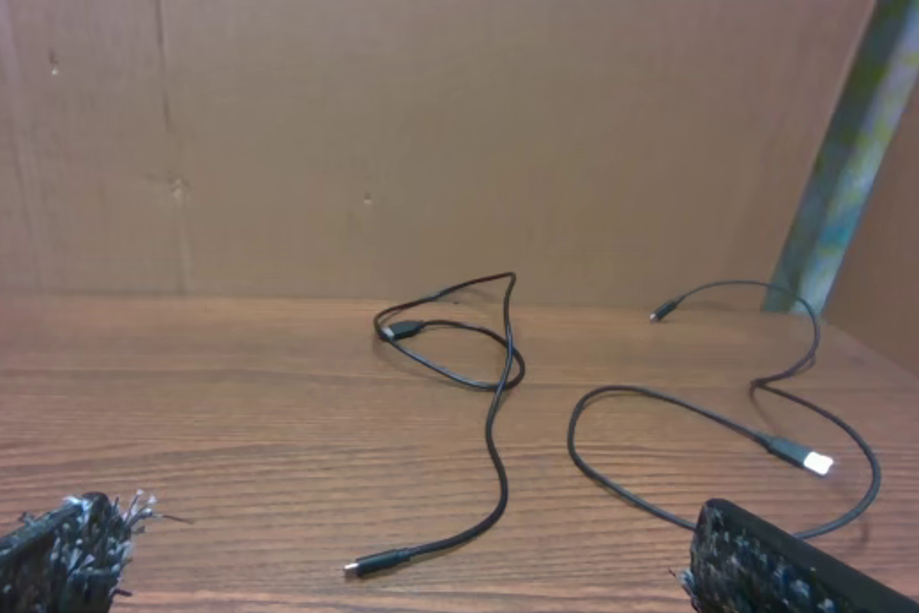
Q1. What's the approach distance from the fingertips to the small plug @ column 787, row 449, in centimeters?
A1. Approx. 27.3 cm.

Q2. Exercise: find the lateral displacement from the fingertips to the small plug @ column 787, row 449. Answer in centimeters.
A2. Close to 27.4 cm right.

